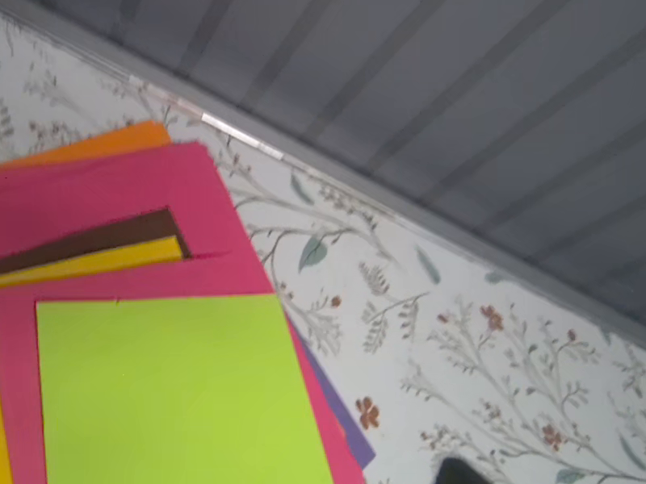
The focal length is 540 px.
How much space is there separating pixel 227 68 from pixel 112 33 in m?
0.09

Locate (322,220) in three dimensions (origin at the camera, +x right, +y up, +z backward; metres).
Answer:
(-0.004, 0.015, -0.400)

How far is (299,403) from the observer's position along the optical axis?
1.050 ft

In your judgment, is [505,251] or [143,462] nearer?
[143,462]

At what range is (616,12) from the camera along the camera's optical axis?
14.48 inches

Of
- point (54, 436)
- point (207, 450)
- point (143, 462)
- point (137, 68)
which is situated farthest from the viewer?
point (137, 68)

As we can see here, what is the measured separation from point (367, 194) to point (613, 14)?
178mm

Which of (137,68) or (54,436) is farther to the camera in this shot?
(137,68)

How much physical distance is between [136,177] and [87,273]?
0.235 feet

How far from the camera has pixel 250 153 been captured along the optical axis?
387mm

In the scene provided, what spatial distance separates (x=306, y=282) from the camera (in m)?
0.37

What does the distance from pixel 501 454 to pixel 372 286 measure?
0.12 meters

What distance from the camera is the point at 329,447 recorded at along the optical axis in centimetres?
32.4

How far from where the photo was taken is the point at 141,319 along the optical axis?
0.921ft

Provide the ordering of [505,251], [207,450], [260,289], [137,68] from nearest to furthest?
[207,450] < [260,289] < [137,68] < [505,251]

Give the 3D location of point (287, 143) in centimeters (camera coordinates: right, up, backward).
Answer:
(-2.9, 7.0, -41.6)

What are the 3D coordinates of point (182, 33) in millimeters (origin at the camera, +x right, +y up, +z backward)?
(-100, 142, -374)

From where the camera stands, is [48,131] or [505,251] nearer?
[48,131]

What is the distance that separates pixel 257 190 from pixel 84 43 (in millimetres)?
157

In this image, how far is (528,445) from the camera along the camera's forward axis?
0.42 m

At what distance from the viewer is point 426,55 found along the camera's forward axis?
1.286 ft

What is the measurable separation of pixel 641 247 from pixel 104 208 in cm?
43.3

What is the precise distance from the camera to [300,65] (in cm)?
39.8
